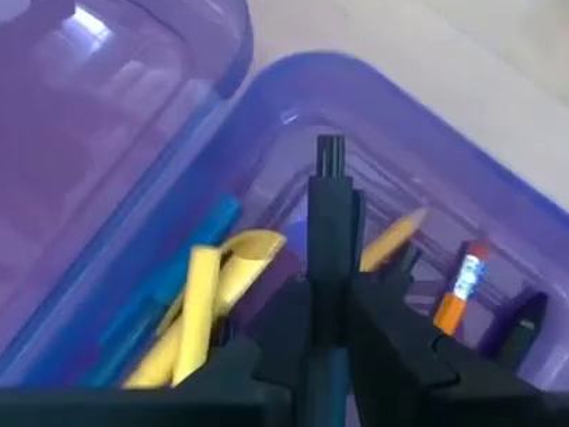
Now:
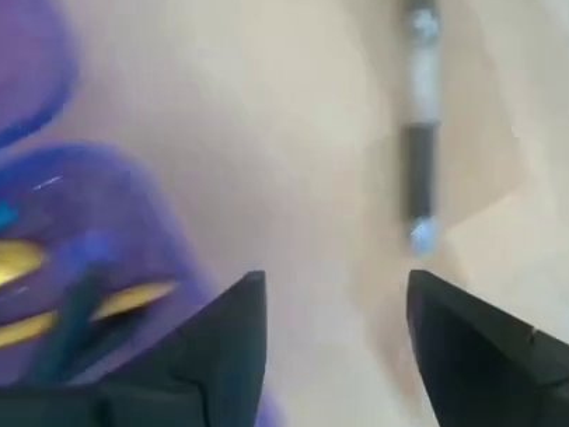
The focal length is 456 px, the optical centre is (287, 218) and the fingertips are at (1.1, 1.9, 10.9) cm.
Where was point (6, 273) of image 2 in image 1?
[254, 265]
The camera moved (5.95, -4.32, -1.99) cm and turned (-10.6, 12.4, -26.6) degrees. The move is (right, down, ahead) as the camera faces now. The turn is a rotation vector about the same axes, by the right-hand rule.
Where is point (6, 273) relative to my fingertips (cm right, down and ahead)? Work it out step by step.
Same point in image 1: (254, 265)
Lens distortion: small
With the camera's turn undone = (254, 265) rotated by (10.6, -12.4, 26.6) degrees = (156, 139)
Shift in x = 156 - 6 = 150 px
Pixels from centre = 156 - 287 = -131 px
Depth = (focal length * move right - pixels from centre * move ahead) / shift = (456 * 5.95 - (-131) * (-1.99)) / 150 = (2713.2 - 260.69) / 150 = 2452.51 / 150 = 16.4 cm
Right of the camera ~ -10.3 cm
Down from the camera ~ 2.0 cm
From the fingertips = (right, down, depth) - fingertips = (-10.3, 2.0, 16.4) - (1.1, 1.9, 10.9) = (-11.4, 0.1, 5.5) cm
Between the fingers? no
